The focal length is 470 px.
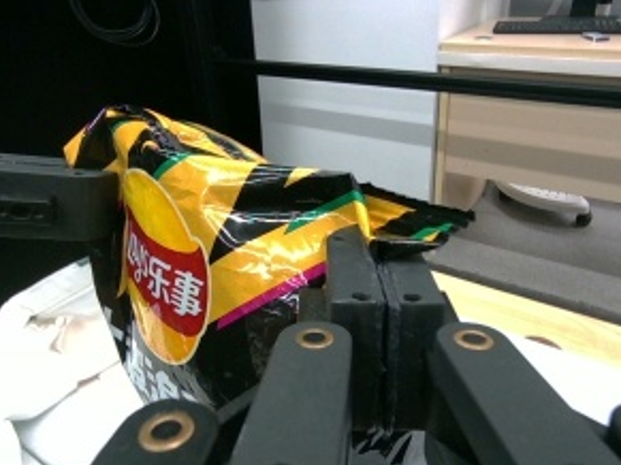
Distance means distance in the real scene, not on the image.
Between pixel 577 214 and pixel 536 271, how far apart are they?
1.330ft

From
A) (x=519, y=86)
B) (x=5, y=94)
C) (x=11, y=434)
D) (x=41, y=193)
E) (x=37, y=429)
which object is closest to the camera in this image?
(x=41, y=193)

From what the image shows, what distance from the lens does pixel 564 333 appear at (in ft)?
1.593

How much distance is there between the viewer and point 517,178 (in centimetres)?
142.9

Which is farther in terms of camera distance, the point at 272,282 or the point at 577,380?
the point at 577,380

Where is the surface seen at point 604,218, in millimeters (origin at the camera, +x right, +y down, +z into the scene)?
(1175, -55, 1797)

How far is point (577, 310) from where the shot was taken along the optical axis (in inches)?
53.67

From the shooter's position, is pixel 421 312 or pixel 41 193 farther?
pixel 41 193

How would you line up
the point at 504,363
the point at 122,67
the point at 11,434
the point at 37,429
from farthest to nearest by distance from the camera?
the point at 122,67 > the point at 37,429 > the point at 11,434 > the point at 504,363

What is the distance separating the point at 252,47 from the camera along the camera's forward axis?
145.3 centimetres

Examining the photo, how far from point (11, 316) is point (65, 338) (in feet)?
0.164

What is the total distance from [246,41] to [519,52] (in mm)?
803

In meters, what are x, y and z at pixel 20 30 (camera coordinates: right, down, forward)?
(-0.755, -0.526, 1.231)

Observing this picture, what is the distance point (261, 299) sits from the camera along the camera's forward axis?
0.120 metres

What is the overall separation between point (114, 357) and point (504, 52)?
1.232 metres

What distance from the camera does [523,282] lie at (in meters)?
1.501

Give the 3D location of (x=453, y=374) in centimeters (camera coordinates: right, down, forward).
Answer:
(2.0, 1.9, 6.3)

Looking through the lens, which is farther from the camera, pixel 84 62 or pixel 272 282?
pixel 84 62

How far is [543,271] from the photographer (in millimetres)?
1537

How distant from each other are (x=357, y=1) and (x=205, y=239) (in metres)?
1.507

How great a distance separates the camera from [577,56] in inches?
45.05

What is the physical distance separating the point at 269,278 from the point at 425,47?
1435mm

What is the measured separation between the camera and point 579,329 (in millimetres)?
488
